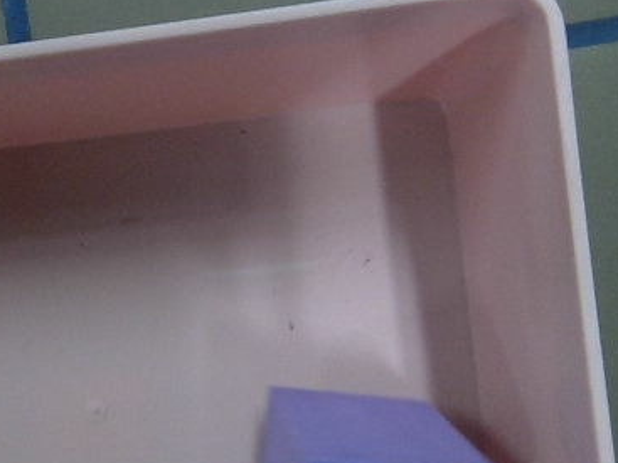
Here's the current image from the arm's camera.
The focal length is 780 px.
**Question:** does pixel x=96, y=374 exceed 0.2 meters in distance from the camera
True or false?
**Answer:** True

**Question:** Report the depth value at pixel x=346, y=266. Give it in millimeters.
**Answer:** 311 millimeters, roughly.

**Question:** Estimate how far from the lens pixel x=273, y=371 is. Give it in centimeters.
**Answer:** Somewhere near 30.9 centimeters.

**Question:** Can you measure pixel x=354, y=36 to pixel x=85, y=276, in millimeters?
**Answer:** It's about 150 millimeters.

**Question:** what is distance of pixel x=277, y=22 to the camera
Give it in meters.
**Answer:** 0.212 meters or so.

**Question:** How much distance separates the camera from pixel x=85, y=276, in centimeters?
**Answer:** 30.8 centimeters, roughly.

